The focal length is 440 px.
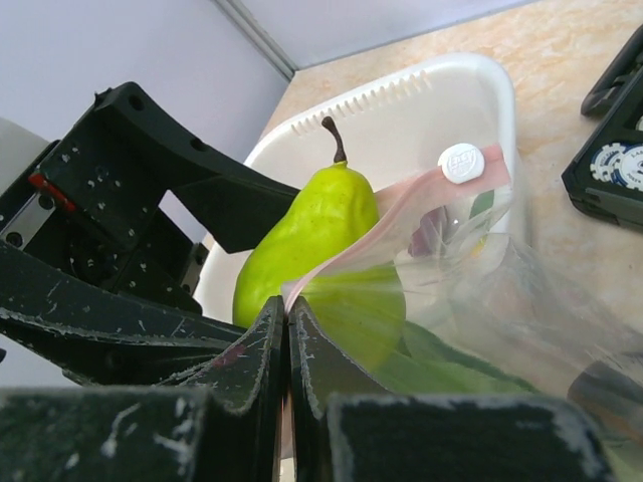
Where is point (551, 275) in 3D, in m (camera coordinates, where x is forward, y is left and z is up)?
(0.398, -0.205, -0.031)

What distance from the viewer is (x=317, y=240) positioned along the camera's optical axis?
172 millimetres

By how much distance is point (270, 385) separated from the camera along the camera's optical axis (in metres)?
0.08

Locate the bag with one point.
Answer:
(496, 302)

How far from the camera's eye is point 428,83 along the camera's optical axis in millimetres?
442

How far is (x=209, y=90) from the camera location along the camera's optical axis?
89.1 centimetres

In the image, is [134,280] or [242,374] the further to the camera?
[134,280]

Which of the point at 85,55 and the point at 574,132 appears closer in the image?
the point at 574,132

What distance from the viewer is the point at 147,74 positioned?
800 mm

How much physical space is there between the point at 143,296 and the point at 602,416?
30.5 centimetres

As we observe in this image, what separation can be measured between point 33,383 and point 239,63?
2.410ft

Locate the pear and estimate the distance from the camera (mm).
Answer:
(320, 241), 172 mm

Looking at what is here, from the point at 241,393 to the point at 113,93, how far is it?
16.7 cm

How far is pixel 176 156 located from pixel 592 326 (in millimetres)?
342

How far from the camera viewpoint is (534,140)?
494 millimetres

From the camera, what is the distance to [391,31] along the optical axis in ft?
2.60

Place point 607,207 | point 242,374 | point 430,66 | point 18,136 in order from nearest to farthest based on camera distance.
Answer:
point 242,374, point 18,136, point 607,207, point 430,66

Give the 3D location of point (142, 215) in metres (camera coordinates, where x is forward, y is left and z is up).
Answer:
(0.193, 0.082, 0.012)

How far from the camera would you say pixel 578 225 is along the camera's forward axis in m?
0.42
